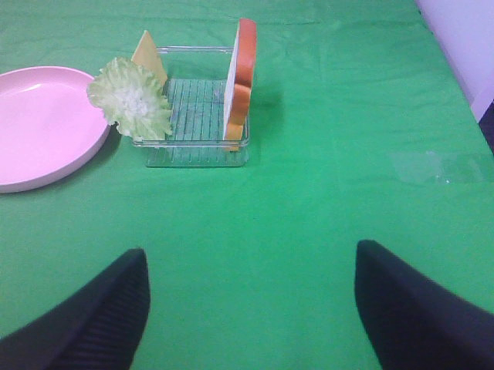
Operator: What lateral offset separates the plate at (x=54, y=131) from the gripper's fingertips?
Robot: 23.0 cm left
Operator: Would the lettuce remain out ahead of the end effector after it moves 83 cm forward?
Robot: no
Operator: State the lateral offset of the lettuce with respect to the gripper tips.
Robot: 13.2 cm left
